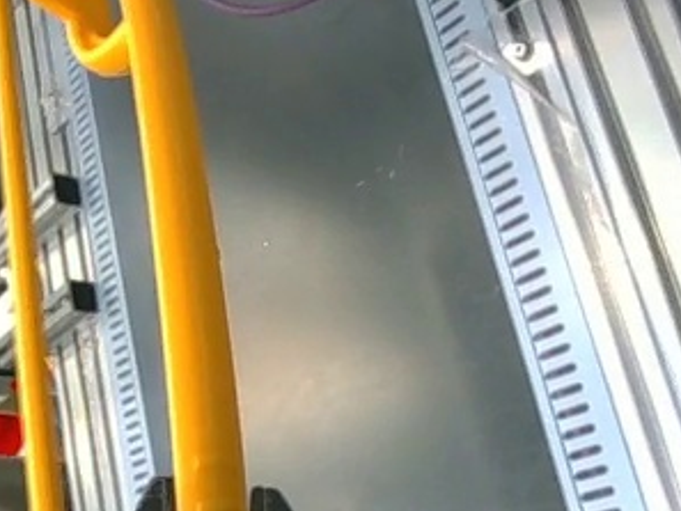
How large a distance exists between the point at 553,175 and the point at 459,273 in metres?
0.075

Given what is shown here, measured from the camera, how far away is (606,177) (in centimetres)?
48.7

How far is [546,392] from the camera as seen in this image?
488 millimetres

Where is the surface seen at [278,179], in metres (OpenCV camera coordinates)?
(-0.045, -0.052, 0.647)

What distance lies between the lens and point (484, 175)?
53.6 cm

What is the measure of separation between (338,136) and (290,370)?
16.0cm

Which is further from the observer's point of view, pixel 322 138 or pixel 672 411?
pixel 322 138

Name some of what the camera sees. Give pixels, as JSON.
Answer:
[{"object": "yellow hanger", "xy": [200, 228]}]

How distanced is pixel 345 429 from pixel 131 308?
25.8cm

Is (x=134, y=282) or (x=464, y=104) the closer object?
(x=464, y=104)

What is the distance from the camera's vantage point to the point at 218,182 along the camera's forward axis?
27.16 inches

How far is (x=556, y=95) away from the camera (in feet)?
1.687

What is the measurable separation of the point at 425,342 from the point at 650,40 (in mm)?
198

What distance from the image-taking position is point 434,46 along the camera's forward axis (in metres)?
0.572

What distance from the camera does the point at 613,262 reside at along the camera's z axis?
0.476 m

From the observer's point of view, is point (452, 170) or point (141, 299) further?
point (141, 299)

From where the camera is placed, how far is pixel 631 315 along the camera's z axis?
0.465 metres

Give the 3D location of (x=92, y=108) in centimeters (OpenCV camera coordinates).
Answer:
(-22.7, -13.4, 82.5)
